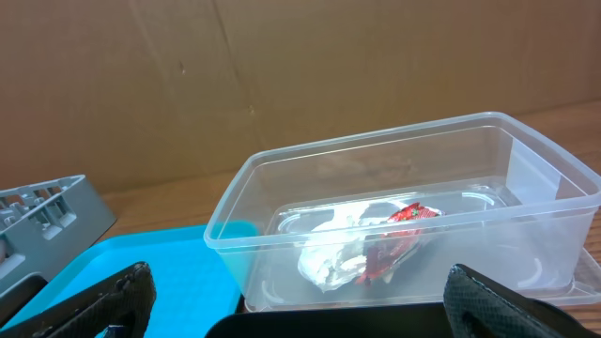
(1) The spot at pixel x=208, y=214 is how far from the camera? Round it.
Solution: 53 centimeters.
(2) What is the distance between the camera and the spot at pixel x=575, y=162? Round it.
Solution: 24 centimeters.
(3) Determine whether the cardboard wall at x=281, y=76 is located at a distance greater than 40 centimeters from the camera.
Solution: Yes.
